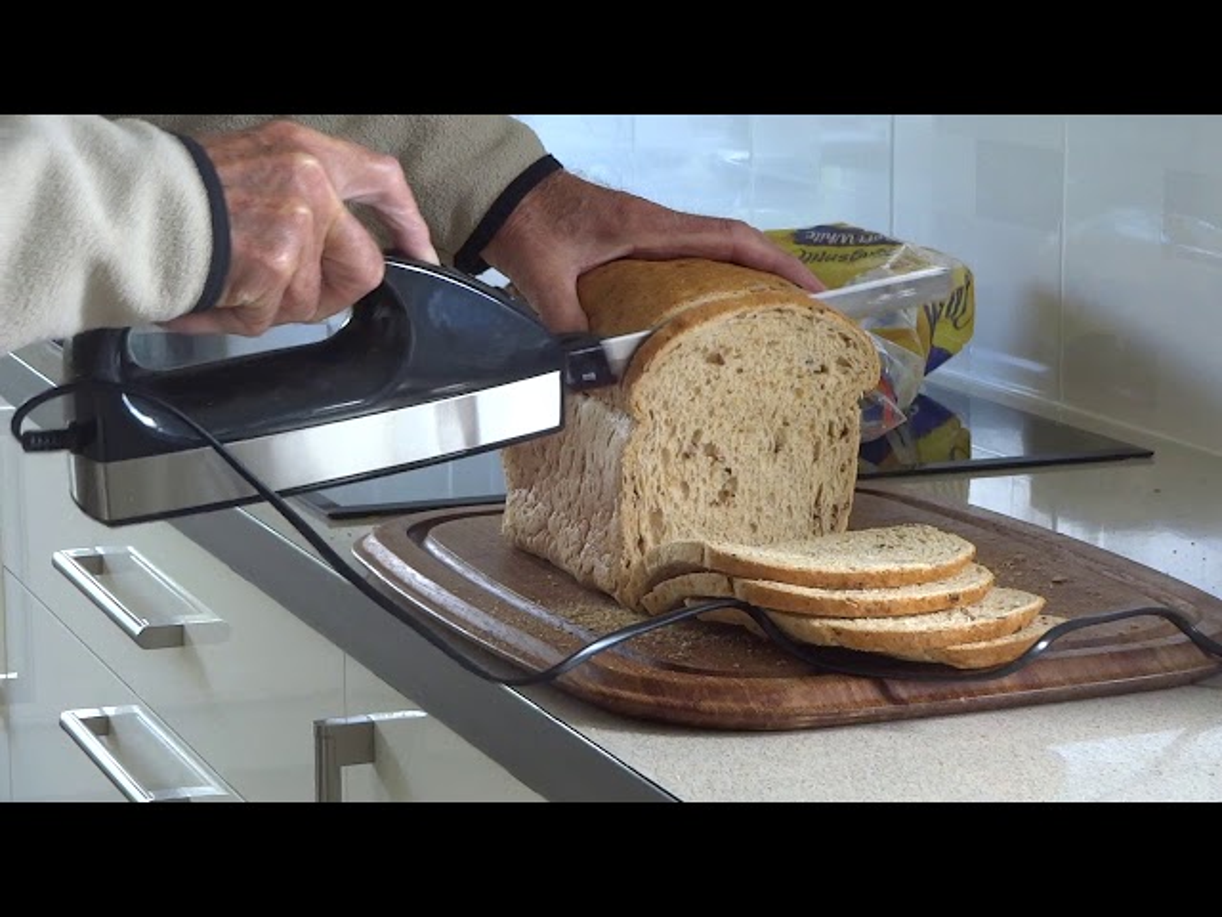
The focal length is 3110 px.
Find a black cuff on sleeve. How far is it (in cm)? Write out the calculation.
Pixel: (216, 226)
Endpoints: (203, 148), (216, 302)
Span in the image = sqrt((216 - 203)**2 + (302 - 148)**2) = 155 px
Actual span ~ 7.5 cm
Distance = focal length * actual span / span in the image = 3110 * 7.5 / 155 = 150.5 cm
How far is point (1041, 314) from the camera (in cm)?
236.0
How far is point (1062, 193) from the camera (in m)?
2.313
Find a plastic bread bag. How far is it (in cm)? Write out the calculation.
Pixel: (886, 323)
Endpoints: (841, 224), (927, 375)
Span in the image = sqrt((927 - 841)**2 + (375 - 224)**2) = 174 px
Actual span ~ 12.7 cm
Distance = focal length * actual span / span in the image = 3110 * 12.7 / 174 = 227.0 cm
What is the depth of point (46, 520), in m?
2.516
